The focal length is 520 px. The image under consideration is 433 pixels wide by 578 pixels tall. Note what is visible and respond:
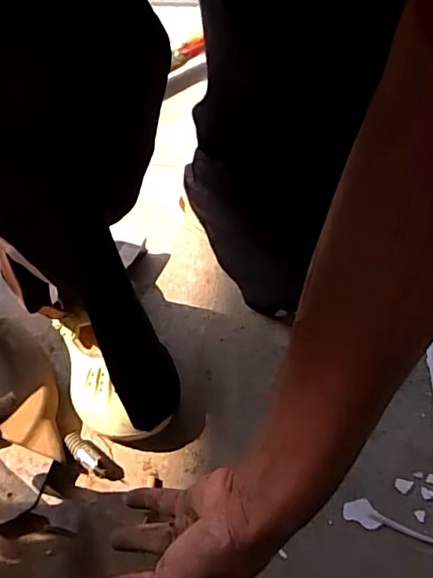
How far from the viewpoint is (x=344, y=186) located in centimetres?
25.3

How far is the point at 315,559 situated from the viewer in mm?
441

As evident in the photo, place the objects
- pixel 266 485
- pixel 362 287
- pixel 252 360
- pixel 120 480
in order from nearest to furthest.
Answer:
1. pixel 362 287
2. pixel 266 485
3. pixel 120 480
4. pixel 252 360

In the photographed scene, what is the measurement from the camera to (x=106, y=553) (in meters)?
0.45

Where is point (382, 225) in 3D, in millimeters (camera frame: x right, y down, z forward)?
(72, -28, 231)

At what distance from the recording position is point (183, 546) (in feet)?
0.92

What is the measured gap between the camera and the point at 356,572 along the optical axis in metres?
0.44

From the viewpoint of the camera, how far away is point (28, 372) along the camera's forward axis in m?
0.54

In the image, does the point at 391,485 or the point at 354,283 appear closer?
the point at 354,283

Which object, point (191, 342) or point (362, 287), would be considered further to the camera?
point (191, 342)

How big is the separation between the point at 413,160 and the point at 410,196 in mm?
15

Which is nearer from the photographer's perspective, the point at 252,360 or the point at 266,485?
the point at 266,485

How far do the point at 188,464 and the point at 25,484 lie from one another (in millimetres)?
150

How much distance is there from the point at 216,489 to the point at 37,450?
0.839 ft

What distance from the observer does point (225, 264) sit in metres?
0.61

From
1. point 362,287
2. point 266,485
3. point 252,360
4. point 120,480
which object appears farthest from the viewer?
point 252,360

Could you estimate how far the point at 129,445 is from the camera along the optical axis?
1.680 feet

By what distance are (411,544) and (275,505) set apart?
0.26m

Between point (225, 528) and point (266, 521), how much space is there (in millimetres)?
23

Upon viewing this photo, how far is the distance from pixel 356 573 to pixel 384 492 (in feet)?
0.25

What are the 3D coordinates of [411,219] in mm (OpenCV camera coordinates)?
(81, -29, 220)

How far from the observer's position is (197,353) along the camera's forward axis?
0.58m

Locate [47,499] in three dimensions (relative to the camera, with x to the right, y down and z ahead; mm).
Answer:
(-152, 189, 463)
